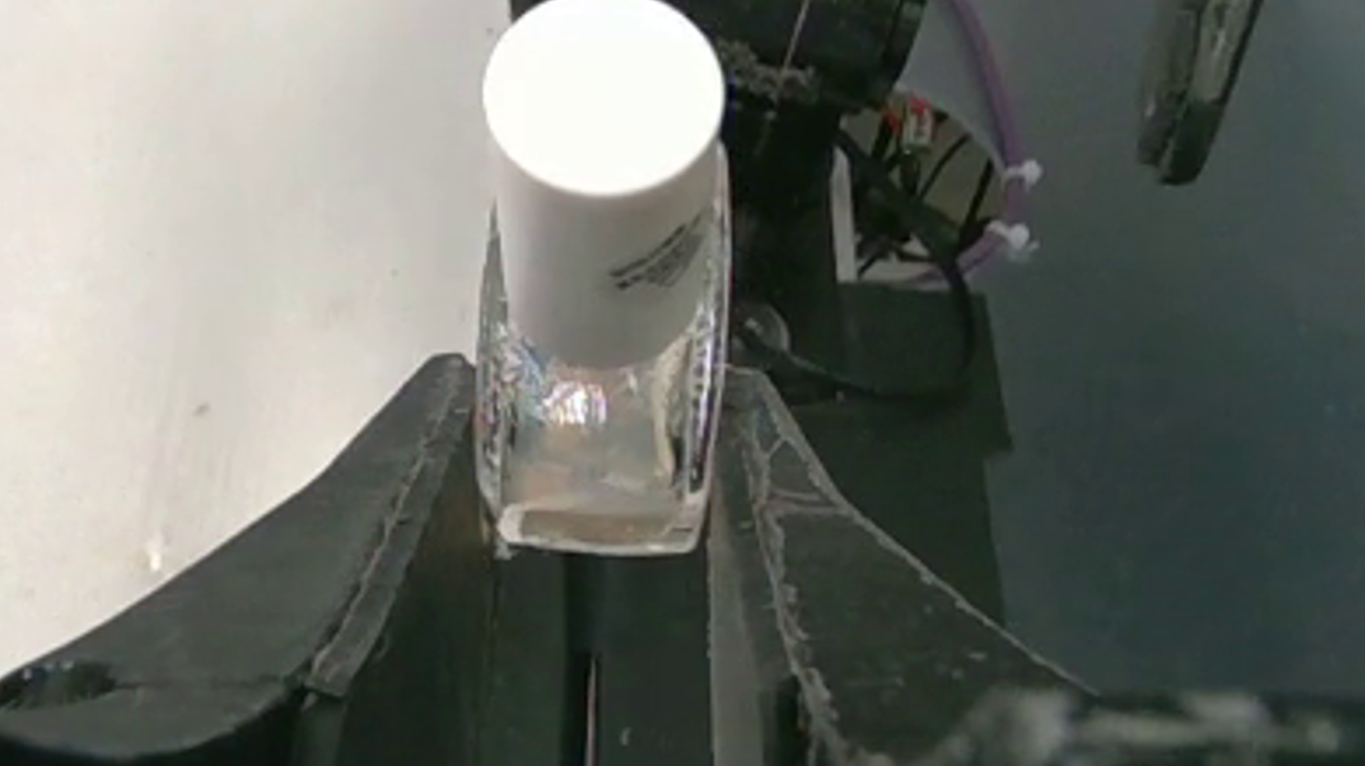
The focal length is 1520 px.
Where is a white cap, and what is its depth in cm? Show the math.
Location: (607, 85)
Edges: (495, 178), (715, 178)
Size in the image = 715 − 495 = 220 px
True size ≈ 1.4 cm
Depth = focal length × true size ÷ size in the image = 1520 × 1.4 ÷ 220 = 9.7 cm
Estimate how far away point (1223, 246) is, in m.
0.587
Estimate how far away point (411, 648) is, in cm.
9.6
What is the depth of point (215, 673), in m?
0.076
